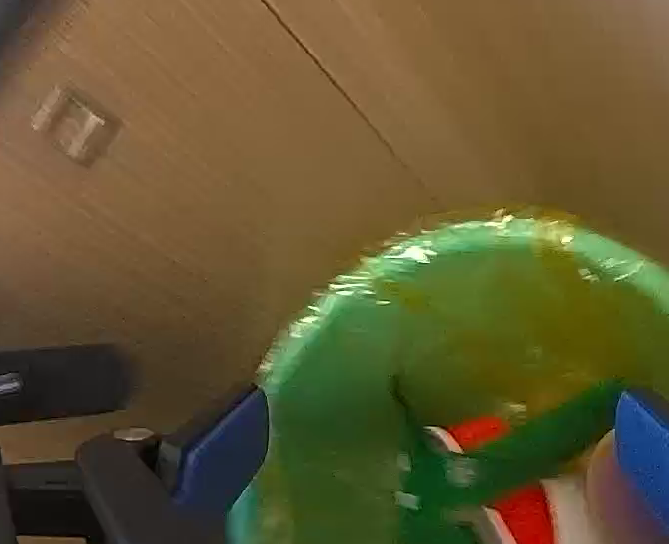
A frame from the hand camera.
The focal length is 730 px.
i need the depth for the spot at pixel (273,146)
approximately 40 cm

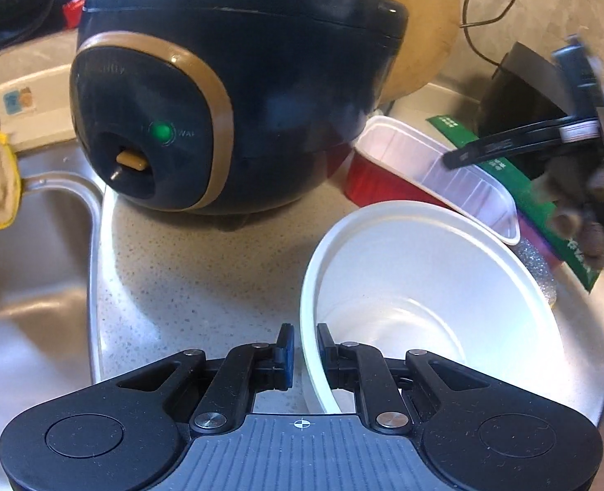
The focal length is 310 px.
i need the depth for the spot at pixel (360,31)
approximately 13 cm

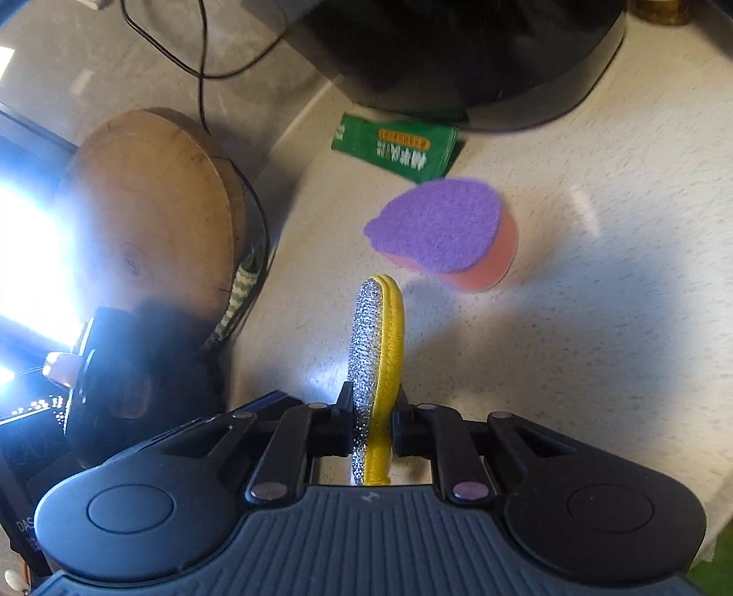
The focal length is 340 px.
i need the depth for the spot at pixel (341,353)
approximately 27 cm

